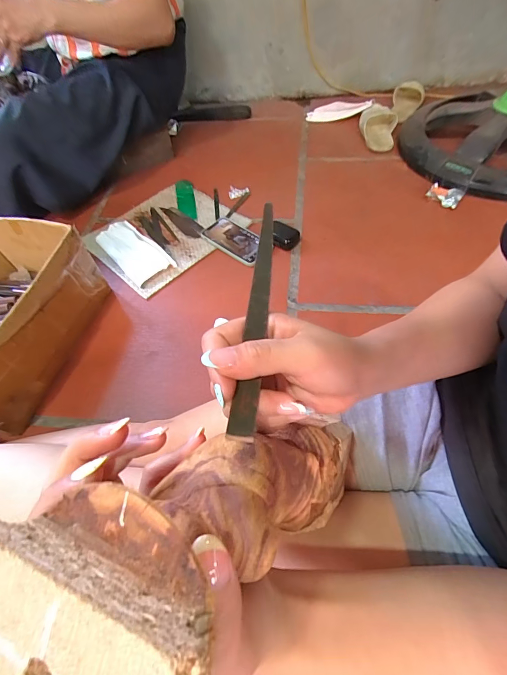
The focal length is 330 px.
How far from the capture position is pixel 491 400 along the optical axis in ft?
0.916

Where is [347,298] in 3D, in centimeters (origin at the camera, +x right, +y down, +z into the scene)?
(17.6, -7.3, 62.2)

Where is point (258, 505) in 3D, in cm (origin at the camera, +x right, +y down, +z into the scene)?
(0.2, 7.7, 15.1)

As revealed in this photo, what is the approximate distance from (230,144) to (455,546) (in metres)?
1.075

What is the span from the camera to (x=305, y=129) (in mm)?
1036

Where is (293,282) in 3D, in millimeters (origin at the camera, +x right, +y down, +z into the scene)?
(79, -110, 661)

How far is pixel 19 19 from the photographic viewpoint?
57.5 cm

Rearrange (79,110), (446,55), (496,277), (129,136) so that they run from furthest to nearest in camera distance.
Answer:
(446,55), (129,136), (79,110), (496,277)

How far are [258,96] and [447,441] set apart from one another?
122.8 centimetres

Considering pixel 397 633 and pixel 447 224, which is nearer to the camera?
pixel 397 633

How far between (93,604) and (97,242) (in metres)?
0.803

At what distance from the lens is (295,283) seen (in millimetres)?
654

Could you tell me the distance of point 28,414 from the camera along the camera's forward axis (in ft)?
1.731

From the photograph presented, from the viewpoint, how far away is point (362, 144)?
36.61 inches

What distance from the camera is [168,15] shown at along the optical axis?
68.7 cm

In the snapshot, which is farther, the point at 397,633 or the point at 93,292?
the point at 93,292

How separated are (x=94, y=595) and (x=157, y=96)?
3.490ft

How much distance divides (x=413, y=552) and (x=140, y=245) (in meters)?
0.706

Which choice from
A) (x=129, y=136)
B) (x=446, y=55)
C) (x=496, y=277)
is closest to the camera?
(x=496, y=277)

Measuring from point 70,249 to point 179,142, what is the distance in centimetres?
70.1

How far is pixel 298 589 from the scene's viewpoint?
0.615 ft

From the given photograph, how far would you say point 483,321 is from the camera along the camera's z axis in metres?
0.294

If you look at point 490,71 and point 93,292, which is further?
point 490,71
